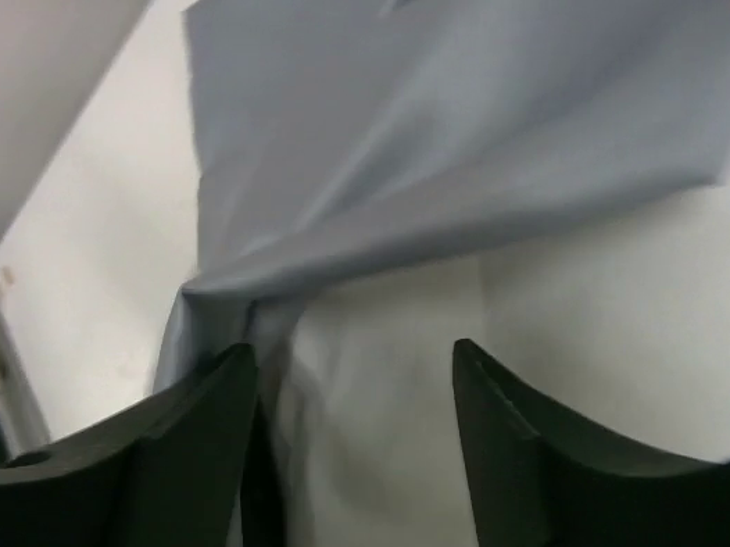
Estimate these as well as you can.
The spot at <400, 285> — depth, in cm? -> Somewhere near 26.8 cm.
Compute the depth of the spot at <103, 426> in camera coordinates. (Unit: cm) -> I'd estimate 9.1 cm.
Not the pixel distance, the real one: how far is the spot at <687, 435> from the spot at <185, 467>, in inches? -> Estimated: 7.0 in.
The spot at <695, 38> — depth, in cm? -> It's 21.1 cm away.
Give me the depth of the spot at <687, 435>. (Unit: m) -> Looks like 0.191 m.
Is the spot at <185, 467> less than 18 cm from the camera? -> Yes.
